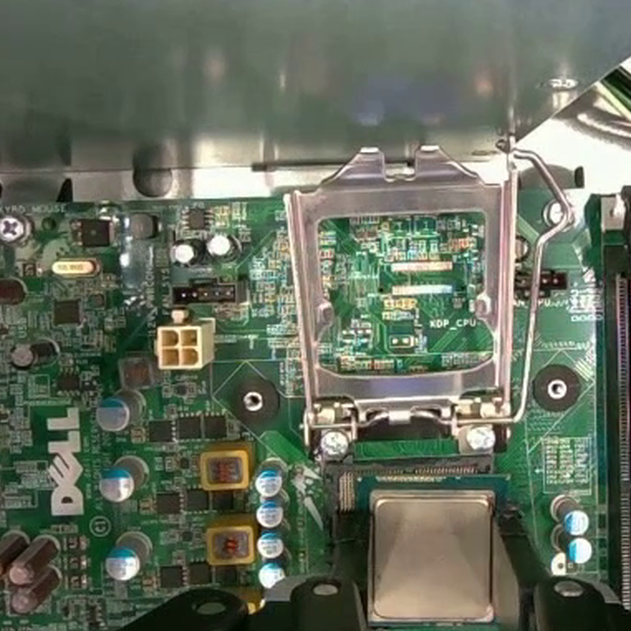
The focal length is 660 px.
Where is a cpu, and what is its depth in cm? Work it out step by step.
Position in the image: (434, 553)
Opposite edges: (431, 494), (431, 621)
Span in the image = 621 - 494 = 127 px
Real span: about 2.9 cm
Depth = focal length * real span / span in the image = 660 * 2.9 / 127 = 15.1 cm
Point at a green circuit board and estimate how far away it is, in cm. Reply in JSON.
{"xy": [115, 371], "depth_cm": 16.0}
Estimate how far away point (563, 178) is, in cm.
17.1
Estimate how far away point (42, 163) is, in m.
0.15
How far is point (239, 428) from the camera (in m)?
0.16
